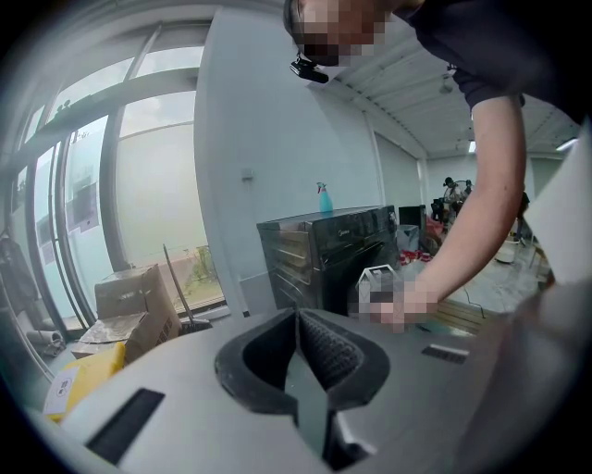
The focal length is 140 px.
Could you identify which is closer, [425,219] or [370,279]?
[370,279]

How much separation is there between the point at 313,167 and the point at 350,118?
1211mm

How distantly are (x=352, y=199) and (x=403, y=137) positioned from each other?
3.000 metres

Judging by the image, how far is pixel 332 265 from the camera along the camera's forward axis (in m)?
0.395

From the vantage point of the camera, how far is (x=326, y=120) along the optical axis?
1.359 metres

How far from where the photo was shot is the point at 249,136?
98.6cm

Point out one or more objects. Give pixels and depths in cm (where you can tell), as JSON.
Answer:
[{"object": "yellow board", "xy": [80, 380]}, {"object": "blue spray bottle", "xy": [324, 198], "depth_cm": 86.5}]

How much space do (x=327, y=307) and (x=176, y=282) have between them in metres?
1.164

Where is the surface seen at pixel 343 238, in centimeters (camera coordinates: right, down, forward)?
(14.5, 0.0, 41.1)

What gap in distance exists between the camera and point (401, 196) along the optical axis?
2816mm

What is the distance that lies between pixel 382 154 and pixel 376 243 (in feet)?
9.232

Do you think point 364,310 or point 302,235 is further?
point 302,235

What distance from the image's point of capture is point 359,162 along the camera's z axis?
1.693 metres

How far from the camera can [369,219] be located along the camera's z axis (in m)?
0.475

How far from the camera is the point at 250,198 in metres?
1.056

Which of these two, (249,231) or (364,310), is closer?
(364,310)

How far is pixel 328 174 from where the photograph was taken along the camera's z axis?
1430 millimetres

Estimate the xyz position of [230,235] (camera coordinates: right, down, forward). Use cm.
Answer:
(-49.3, -2.1, 100.4)
